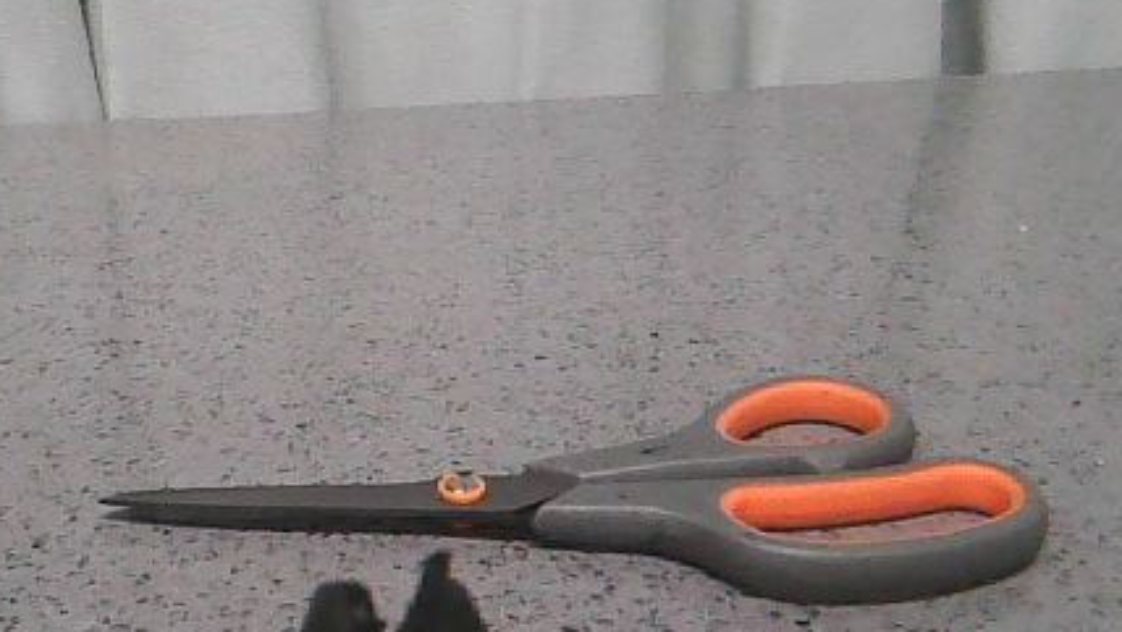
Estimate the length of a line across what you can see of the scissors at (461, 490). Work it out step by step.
Actual size ≈ 20.1 cm
Edge pixels: (127, 490), (1034, 490)
Apparent size = 1034 − 127 = 907 px
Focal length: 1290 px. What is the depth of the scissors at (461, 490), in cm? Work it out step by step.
Distance = focal length × actual size ÷ apparent size = 1290 × 20.1 ÷ 907 = 28.6 cm
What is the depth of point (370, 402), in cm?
34.2
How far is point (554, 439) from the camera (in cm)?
32.3
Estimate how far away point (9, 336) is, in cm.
38.6
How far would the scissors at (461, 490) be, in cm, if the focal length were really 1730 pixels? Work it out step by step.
Distance = focal length × actual size ÷ apparent size = 1730 × 20.1 ÷ 907 = 38.3 cm
